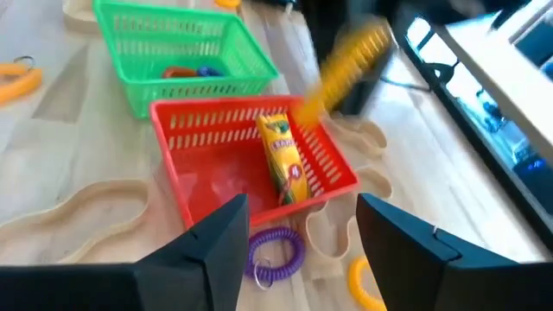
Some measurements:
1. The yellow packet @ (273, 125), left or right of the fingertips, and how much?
left: 19 millimeters
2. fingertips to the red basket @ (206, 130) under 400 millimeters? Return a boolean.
true
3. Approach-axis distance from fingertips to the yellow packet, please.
about 165 millimeters
